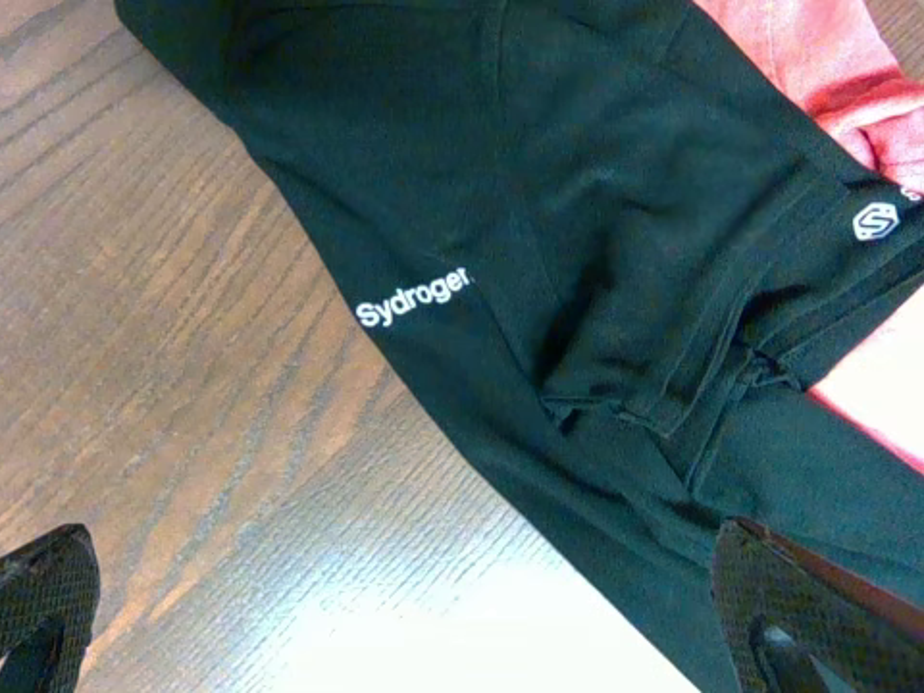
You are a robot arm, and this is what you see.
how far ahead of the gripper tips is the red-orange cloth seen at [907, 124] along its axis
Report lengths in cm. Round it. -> Roughly 23cm
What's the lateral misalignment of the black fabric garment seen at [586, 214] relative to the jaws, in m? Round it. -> Right: 0.09m
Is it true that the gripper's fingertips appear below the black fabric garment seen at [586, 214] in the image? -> Yes
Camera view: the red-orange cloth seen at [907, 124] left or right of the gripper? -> Right
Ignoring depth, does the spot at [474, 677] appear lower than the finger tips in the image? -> Yes
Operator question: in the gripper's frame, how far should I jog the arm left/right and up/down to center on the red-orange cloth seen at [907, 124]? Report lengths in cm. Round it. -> Right: 24cm, then up: 4cm
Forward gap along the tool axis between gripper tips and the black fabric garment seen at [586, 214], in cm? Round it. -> Roughly 22cm
